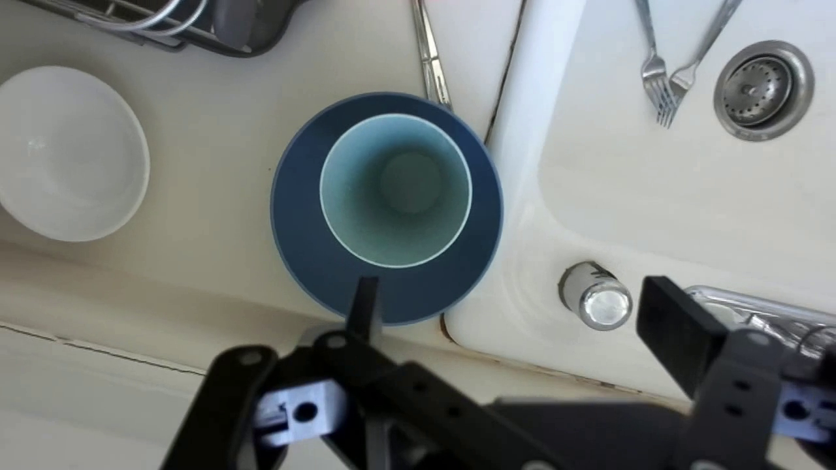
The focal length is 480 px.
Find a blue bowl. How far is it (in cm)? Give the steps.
Location: (297, 216)
Edge pixels: (273, 182), (501, 232)
Apparent size = √((501 - 273)² + (232 - 182)²) = 233 px
True size ≈ 17.3 cm
Distance = focal length × true size / apparent size = 480 × 17.3 / 233 = 35.6 cm
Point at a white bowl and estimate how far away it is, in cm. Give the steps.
Location: (72, 154)
Edge pixels: (75, 69), (75, 241)
Apparent size = 241 - 69 = 172 px
True size ≈ 13.7 cm
Distance = focal length × true size / apparent size = 480 × 13.7 / 172 = 38.2 cm
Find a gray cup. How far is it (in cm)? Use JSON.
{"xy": [398, 225], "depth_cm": 38.6}
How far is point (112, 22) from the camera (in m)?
0.295
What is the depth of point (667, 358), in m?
0.143
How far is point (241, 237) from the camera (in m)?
0.419
